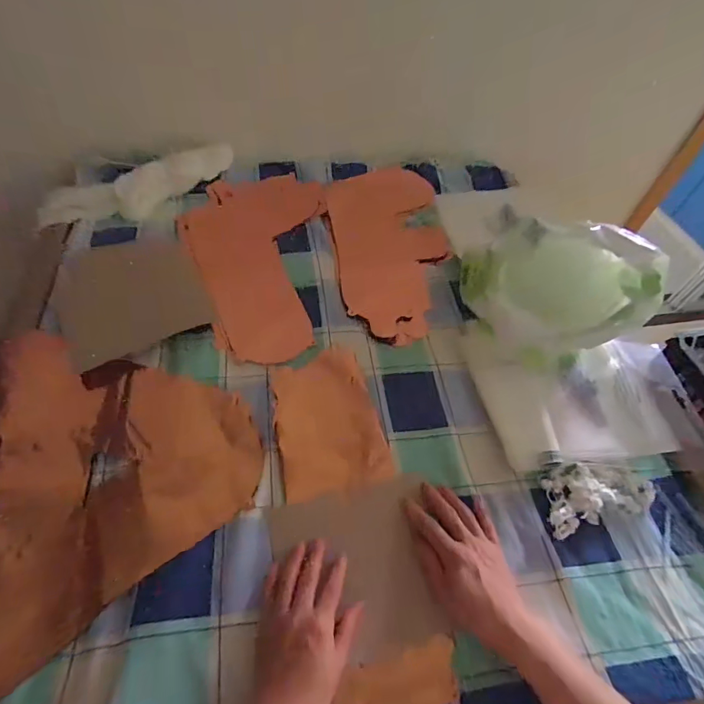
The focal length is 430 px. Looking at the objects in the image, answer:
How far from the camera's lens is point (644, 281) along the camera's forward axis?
59.0 cm

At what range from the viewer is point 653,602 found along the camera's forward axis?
460mm

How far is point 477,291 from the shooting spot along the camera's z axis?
652 mm

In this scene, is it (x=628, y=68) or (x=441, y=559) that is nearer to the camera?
(x=441, y=559)

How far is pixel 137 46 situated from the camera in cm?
73.8

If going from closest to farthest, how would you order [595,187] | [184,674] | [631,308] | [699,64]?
[184,674], [631,308], [699,64], [595,187]

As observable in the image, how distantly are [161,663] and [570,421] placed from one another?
53.6cm

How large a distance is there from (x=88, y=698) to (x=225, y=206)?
0.716 m

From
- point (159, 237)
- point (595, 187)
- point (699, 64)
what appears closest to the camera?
point (159, 237)

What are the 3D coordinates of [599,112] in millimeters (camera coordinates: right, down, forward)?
(727, -706, 1300)

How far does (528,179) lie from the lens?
4.963 feet

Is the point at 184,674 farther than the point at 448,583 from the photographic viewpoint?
No

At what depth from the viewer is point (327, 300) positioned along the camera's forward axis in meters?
0.673

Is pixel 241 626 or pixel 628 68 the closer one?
pixel 241 626

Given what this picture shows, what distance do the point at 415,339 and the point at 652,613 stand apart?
0.415 metres

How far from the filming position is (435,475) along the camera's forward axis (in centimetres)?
51.5

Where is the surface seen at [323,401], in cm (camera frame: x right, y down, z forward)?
(-3.8, 6.5, 55.6)

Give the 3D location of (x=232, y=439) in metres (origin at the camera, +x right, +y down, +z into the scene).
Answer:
(-0.145, 0.106, 0.513)

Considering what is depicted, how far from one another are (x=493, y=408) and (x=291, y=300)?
334 mm

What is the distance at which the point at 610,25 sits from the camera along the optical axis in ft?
3.788

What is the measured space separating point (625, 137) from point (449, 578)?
140.4 cm

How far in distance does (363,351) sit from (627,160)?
121.2 centimetres

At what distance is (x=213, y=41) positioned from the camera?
78.6 cm
